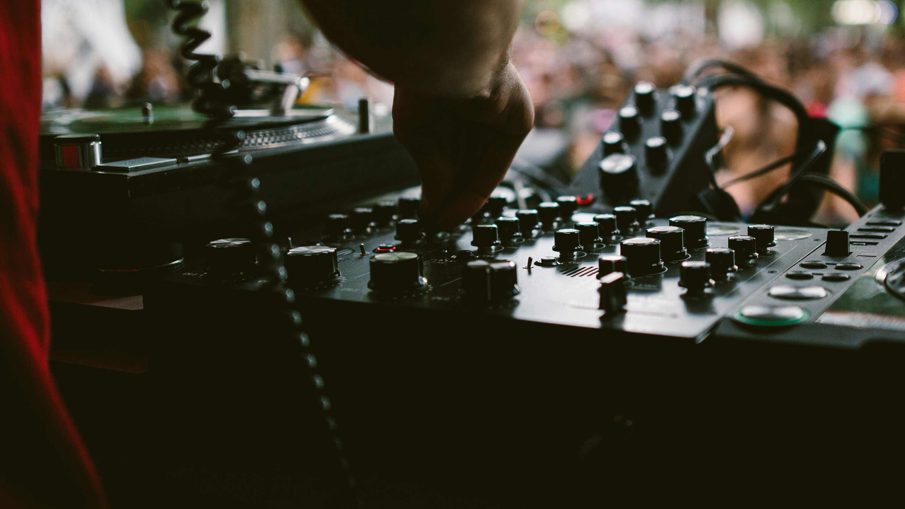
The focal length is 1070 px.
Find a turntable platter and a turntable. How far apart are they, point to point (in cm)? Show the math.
Turntable platter: pixel (187, 129), depth: about 100.4 cm
Turntable: pixel (182, 181), depth: about 93.9 cm
Gap across the image: about 5.3 cm
Depth gap = 100.4 - 93.9 = 6.5 cm
Distance = sqrt(gap across the image^2 + depth gap^2) = sqrt(5.3^2 + 6.5^2) = 8.4 cm
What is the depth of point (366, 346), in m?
0.760
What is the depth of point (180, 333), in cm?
81.4
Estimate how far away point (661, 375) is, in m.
0.681
